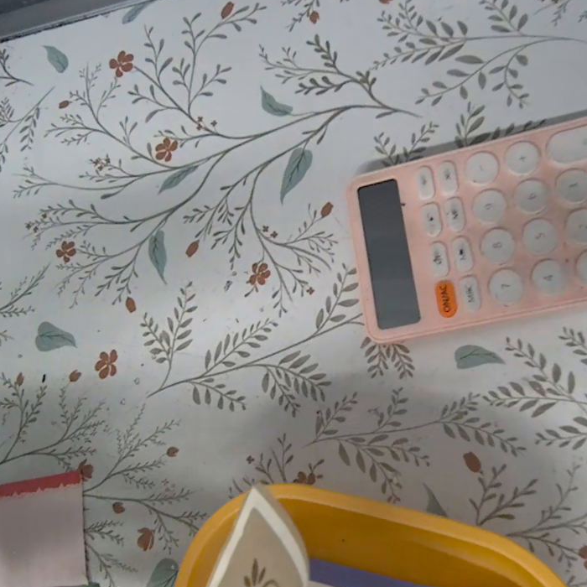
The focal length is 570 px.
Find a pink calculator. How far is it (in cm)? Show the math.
Pixel: (503, 229)
Edges: (490, 142), (523, 315)
Size in the image = √((523 - 490)² + (315 - 142)²) = 176 px
Actual size ≈ 8.6 cm
Distance = focal length · actual size / size in the image = 570 · 8.6 / 176 = 27.9 cm
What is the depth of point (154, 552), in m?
0.32
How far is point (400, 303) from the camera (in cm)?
28.4
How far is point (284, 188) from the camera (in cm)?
33.3
